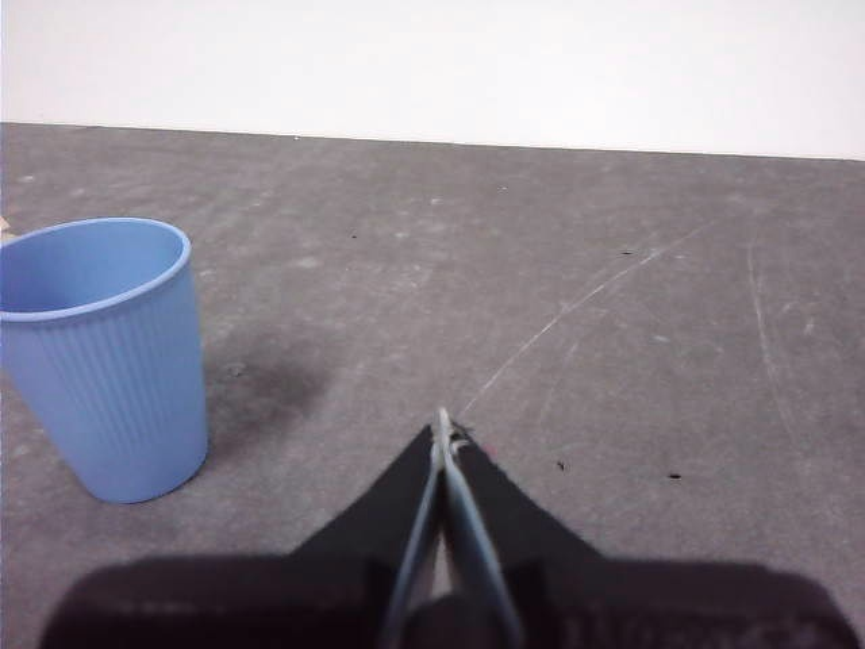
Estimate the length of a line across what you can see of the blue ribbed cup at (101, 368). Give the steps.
Real size ≈ 12.4 cm
Edge pixels: (87, 221), (115, 501)
Size in pixels = √((115 − 87)² + (501 − 221)²) = 281 px
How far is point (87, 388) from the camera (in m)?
0.229
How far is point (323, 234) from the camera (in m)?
0.512
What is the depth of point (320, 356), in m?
0.366
